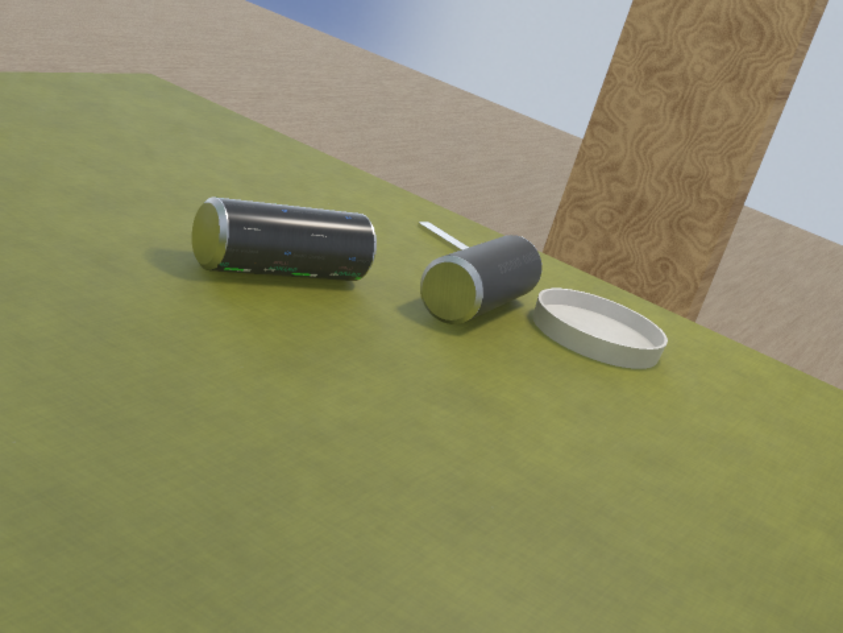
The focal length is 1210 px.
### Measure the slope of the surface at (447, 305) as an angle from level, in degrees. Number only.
90

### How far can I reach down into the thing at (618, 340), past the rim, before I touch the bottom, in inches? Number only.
0.5

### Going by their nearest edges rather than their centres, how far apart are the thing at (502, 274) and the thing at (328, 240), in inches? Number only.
1.5

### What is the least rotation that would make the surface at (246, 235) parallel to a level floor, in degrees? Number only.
66

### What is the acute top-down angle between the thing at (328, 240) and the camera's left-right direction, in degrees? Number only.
33

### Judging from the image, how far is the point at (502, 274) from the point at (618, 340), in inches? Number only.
5.0

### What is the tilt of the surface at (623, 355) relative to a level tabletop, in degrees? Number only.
86

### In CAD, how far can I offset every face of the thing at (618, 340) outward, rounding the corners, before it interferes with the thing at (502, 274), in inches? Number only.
0.3

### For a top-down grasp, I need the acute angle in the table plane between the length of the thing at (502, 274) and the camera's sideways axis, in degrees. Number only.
63

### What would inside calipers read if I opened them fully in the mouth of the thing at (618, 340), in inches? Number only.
4.2

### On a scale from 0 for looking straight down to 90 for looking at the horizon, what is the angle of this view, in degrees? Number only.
70

